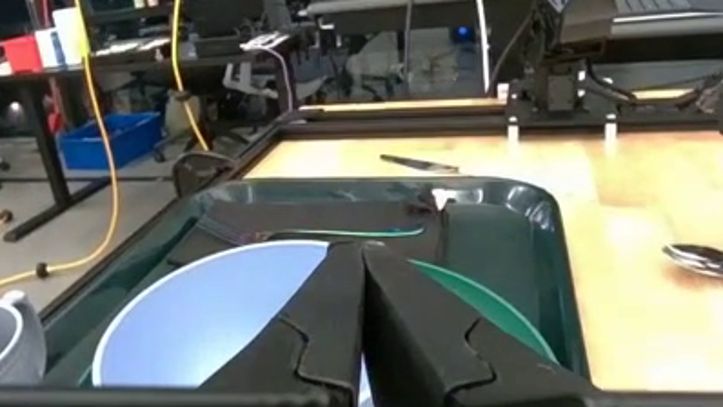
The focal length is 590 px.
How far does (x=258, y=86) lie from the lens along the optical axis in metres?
3.229

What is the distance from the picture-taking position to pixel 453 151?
0.740 meters

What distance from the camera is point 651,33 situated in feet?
3.437

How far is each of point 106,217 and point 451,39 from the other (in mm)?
2175

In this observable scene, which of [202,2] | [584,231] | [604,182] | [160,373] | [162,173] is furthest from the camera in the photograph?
[162,173]

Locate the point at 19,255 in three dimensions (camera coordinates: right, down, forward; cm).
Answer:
(-152.3, 23.3, 248.2)

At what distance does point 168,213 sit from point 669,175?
1.648ft

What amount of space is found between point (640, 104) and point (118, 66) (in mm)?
2116

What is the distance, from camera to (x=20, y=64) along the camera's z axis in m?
2.297

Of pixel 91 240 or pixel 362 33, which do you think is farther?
pixel 91 240

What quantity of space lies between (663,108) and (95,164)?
3201 millimetres

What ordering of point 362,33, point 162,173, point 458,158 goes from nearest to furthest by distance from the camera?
point 458,158 < point 362,33 < point 162,173

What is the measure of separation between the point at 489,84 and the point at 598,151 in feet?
1.254

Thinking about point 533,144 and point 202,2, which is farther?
point 202,2

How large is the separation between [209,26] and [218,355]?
249.8 cm

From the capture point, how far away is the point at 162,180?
317.0 cm

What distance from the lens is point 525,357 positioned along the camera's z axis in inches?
2.64

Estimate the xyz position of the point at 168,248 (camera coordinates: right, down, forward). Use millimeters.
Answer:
(-180, 41, 534)

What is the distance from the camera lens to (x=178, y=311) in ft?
1.042

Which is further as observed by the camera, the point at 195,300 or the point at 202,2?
the point at 202,2

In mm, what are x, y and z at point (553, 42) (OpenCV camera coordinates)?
(231, -197, 730)

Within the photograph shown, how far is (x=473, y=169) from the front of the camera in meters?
0.676

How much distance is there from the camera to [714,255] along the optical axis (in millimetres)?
458
